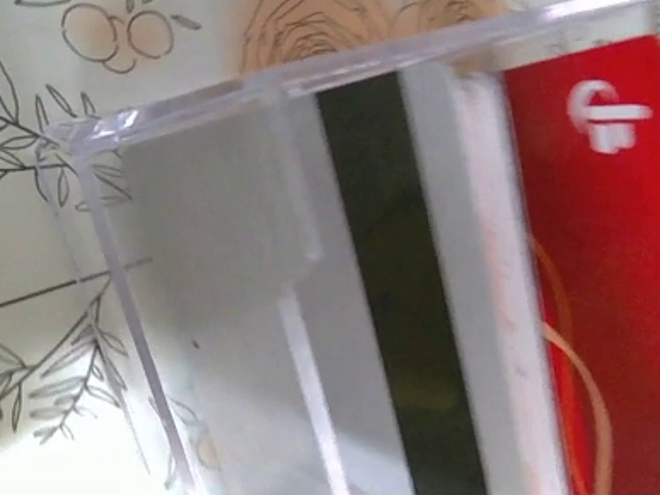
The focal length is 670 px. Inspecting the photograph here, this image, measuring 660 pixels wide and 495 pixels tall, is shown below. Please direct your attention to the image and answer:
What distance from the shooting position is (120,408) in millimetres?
117

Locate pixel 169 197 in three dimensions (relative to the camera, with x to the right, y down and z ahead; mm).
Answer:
(-27, -8, 112)

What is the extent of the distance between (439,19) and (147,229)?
0.087m

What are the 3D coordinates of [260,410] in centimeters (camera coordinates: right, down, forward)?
(-1.2, 2.7, 11.0)

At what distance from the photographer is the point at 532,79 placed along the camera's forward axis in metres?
0.099

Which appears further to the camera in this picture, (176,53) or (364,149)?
(176,53)

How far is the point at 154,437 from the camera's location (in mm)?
120

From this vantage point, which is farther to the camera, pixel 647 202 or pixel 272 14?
pixel 272 14

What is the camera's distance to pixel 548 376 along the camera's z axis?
103mm

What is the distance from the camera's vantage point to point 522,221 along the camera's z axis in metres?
0.104

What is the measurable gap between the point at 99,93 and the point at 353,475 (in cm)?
7.7

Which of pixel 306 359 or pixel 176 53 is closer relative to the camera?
pixel 306 359

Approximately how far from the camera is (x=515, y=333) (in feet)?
0.316

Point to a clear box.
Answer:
(219, 354)

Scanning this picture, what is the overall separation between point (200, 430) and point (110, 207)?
0.146ft

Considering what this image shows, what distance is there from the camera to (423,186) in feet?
0.298

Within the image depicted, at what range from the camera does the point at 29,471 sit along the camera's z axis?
0.354 feet
